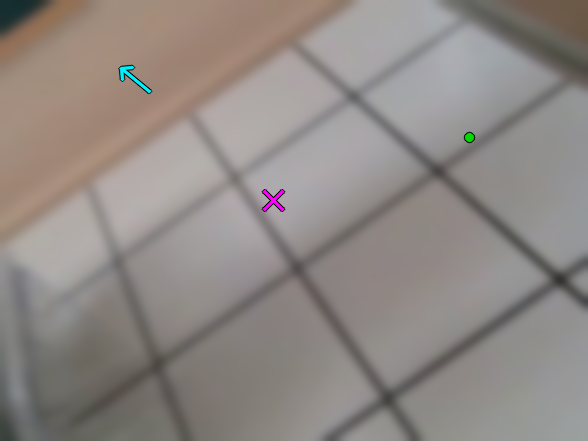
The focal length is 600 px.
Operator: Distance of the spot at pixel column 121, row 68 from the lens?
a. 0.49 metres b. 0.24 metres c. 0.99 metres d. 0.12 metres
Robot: a
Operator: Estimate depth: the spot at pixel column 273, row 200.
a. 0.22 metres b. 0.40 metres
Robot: b
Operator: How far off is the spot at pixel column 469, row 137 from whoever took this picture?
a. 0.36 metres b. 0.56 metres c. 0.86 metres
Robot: a
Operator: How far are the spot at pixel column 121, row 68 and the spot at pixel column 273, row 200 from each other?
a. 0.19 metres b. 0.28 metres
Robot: a
